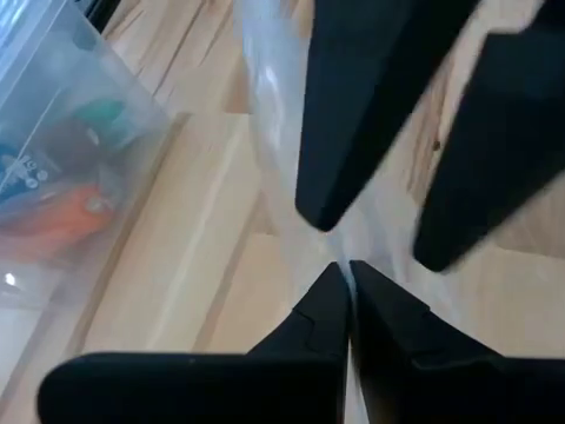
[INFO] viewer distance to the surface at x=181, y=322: 0.298 meters
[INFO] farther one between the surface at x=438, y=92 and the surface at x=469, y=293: The surface at x=438, y=92
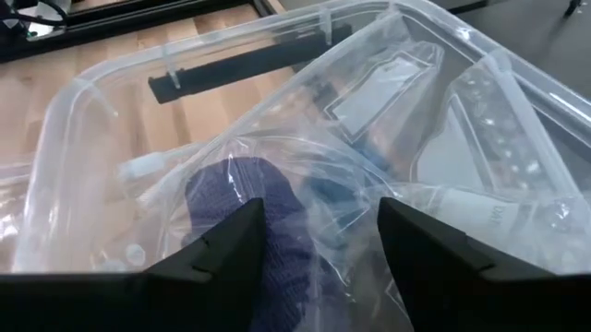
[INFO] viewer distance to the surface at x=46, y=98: 0.352 meters
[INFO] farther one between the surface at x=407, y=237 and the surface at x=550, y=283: The surface at x=407, y=237
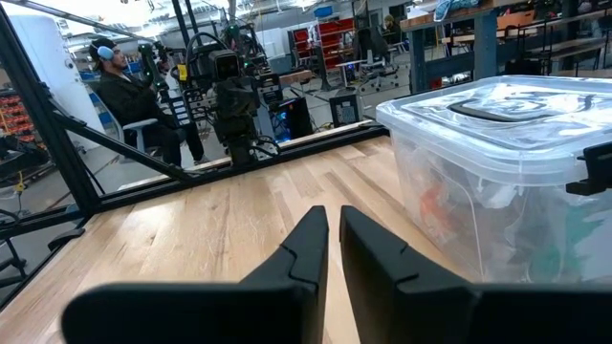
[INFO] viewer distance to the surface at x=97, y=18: 3.413 meters
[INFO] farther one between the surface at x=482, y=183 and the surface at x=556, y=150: The surface at x=482, y=183
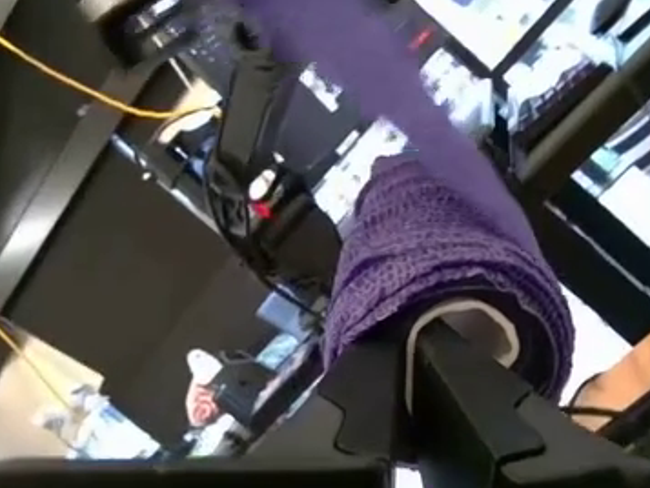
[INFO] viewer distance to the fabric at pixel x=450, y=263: 0.102 meters
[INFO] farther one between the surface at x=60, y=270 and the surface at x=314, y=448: The surface at x=60, y=270
